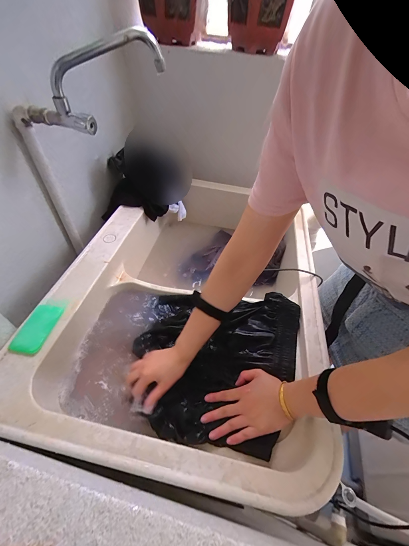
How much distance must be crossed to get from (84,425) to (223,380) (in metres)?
0.25

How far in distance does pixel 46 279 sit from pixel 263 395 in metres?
0.62

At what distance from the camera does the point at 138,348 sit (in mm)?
513

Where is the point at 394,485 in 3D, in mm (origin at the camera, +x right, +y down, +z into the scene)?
(569, 636, 688)

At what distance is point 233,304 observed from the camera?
421 millimetres

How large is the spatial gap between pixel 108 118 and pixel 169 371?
0.69 meters

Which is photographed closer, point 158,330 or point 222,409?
point 222,409

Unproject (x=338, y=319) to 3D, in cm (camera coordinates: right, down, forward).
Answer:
(27.7, 9.6, 47.4)

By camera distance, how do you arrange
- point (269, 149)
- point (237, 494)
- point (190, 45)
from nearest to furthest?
point (269, 149)
point (237, 494)
point (190, 45)

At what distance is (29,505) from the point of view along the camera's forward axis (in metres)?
0.20

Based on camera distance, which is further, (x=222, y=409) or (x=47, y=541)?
(x=222, y=409)

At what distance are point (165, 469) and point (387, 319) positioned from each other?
1.339 ft

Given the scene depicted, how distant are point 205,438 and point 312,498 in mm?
172

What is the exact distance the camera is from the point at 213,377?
1.547 feet

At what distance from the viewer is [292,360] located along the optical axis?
473 millimetres

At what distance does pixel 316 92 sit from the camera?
0.21 metres

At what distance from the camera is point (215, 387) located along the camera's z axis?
45.8 cm

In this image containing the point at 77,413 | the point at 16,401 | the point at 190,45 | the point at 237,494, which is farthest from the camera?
the point at 190,45

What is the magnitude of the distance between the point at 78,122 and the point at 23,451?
21.24 inches

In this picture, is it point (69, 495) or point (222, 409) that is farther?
point (222, 409)

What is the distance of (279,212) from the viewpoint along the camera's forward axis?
0.31m

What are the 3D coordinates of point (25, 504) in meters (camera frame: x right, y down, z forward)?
(-0.157, 0.204, 0.202)

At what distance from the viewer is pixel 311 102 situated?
216 mm
